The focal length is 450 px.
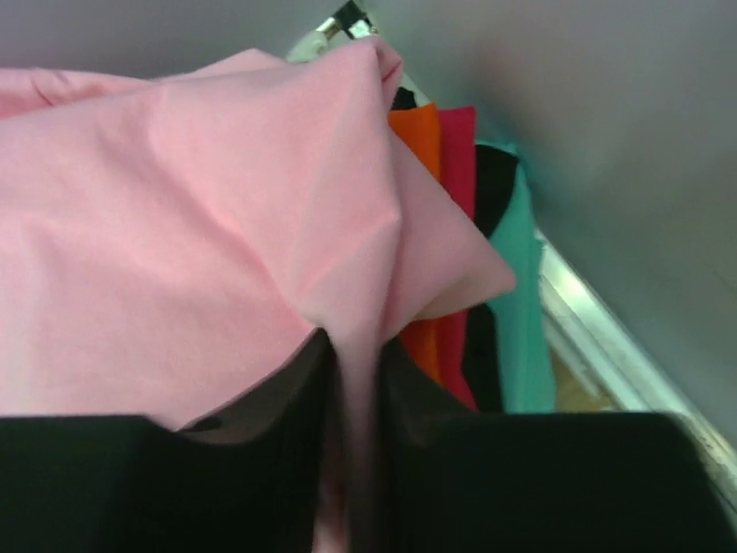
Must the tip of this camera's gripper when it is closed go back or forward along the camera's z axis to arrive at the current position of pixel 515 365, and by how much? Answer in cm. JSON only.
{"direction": "forward", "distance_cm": 6.1}

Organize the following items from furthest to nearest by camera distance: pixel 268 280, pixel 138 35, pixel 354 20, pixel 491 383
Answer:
pixel 354 20 → pixel 138 35 → pixel 491 383 → pixel 268 280

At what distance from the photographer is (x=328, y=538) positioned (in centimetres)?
11.2

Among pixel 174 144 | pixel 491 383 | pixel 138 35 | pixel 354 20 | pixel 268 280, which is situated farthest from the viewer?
pixel 354 20

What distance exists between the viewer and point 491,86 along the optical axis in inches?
7.44

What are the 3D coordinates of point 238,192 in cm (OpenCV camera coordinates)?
(-4.7, -3.0, 16.0)

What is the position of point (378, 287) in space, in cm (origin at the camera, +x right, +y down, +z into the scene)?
(0.2, 0.2, 12.1)

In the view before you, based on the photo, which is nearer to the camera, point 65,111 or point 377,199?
point 377,199

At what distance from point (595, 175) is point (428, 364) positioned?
0.088 meters

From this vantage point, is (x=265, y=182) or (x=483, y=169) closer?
(x=265, y=182)

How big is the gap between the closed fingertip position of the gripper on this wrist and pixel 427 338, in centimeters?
2.7

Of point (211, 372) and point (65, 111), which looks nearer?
point (211, 372)

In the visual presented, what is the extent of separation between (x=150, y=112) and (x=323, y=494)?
0.158 metres

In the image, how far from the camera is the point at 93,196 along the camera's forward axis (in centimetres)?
17.7

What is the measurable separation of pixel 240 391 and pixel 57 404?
0.252ft

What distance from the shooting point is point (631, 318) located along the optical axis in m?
0.209

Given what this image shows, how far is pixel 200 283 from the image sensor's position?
15.9cm

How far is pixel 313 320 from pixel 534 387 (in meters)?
0.126

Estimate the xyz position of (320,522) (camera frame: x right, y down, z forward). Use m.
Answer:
(-0.012, 0.056, 0.102)

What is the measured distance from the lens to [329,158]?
0.455 ft

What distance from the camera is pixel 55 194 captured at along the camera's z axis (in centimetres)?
18.2

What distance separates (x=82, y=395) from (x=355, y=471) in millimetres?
109

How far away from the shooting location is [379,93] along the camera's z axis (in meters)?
0.139

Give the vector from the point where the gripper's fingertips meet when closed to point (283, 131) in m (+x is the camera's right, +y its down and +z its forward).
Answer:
(-0.023, -0.068, 0.000)

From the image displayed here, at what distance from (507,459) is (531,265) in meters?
0.200

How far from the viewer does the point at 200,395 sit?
0.470ft

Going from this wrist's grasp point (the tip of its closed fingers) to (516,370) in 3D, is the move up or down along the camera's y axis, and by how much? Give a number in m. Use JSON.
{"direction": "down", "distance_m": 0.023}
